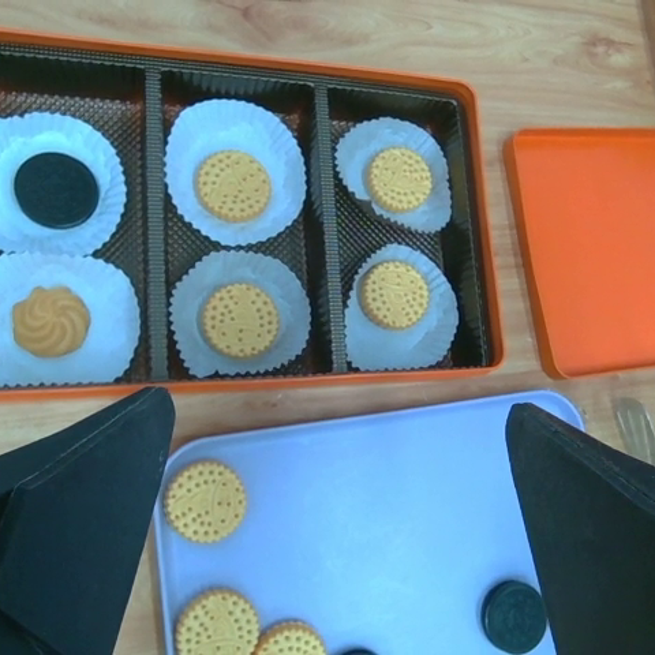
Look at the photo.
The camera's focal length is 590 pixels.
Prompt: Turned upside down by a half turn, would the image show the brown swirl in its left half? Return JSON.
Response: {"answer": "no"}

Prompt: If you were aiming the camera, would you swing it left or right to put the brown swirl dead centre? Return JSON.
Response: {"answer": "left"}

